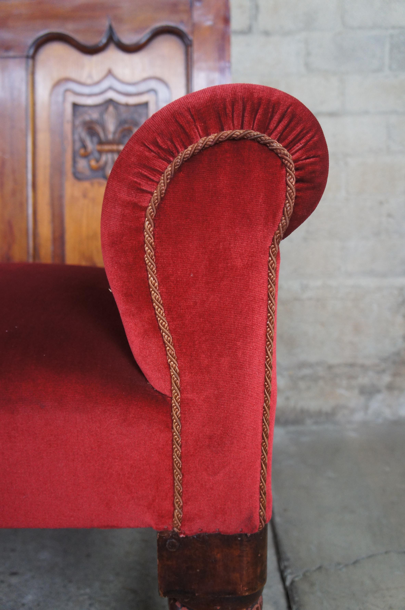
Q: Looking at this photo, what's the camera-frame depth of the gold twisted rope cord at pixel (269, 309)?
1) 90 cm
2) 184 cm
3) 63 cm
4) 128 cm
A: 3
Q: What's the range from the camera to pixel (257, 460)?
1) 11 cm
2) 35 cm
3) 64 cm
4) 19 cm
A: 3
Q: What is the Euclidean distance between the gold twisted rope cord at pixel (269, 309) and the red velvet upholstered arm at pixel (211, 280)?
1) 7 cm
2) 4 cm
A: 1
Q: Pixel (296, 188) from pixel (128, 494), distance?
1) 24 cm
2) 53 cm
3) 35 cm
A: 3
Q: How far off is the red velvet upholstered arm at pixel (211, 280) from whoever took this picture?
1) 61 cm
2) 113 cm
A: 1
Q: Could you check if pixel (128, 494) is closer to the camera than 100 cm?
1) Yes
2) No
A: 1
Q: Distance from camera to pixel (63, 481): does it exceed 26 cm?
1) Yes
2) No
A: 1
